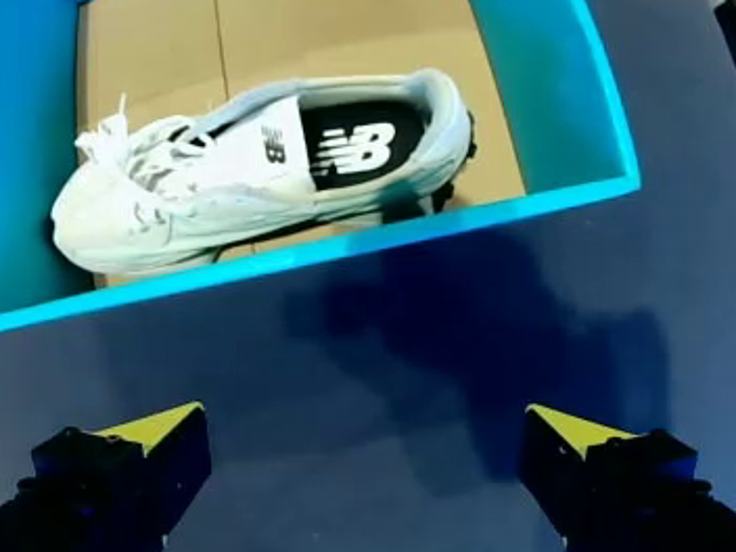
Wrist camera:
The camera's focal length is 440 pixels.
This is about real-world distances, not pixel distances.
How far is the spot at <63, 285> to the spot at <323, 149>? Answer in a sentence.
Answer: The estimated distance from the spot at <323, 149> to the spot at <63, 285> is 0.22 metres.
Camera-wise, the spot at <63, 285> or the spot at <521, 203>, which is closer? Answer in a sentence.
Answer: Checking the spot at <63, 285> against the spot at <521, 203>, the one with less depth is the spot at <521, 203>.
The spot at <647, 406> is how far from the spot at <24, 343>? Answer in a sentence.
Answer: The straight-line distance between the spot at <24, 343> and the spot at <647, 406> is 0.58 metres.
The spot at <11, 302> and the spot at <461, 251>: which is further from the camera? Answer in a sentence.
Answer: Between the spot at <11, 302> and the spot at <461, 251>, the object deeper in the scene is the spot at <461, 251>.
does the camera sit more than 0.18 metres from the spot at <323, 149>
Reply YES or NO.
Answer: YES.
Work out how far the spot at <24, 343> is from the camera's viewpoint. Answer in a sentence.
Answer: From the viewpoint of this photo, the spot at <24, 343> is 0.32 metres away.
